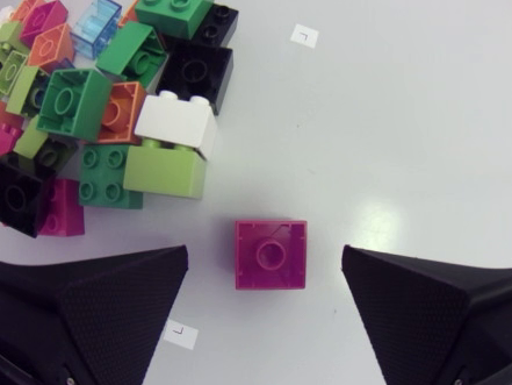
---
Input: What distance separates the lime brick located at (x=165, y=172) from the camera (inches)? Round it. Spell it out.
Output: Four inches
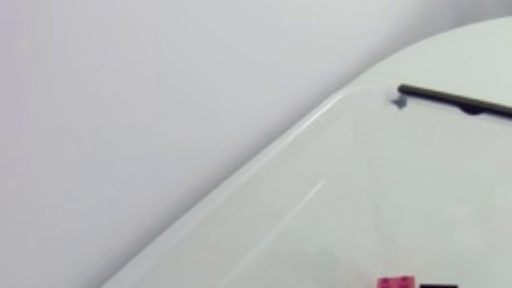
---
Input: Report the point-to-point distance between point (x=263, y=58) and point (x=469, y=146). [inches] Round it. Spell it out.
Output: Fifteen inches
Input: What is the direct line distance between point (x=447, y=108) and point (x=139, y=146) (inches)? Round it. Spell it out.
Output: Fourteen inches
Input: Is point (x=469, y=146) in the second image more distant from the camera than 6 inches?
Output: Yes
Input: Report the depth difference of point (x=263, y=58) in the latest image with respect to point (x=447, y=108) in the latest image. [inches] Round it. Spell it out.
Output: Thirteen inches
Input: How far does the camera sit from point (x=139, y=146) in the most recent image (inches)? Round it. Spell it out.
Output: Twenty inches
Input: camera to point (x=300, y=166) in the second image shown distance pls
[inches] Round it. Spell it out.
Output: Eleven inches
